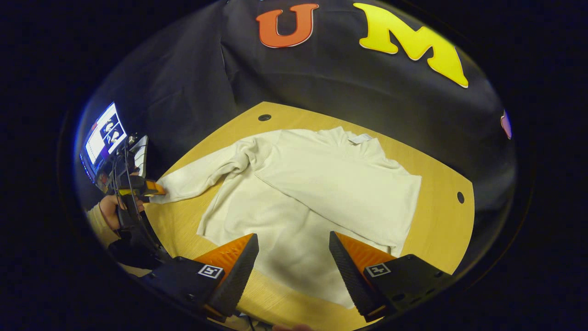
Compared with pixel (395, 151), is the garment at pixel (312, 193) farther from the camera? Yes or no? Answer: no
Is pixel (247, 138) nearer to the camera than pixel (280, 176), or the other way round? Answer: pixel (280, 176)
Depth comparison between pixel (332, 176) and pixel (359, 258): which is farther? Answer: pixel (332, 176)
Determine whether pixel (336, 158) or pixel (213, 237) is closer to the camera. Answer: pixel (213, 237)
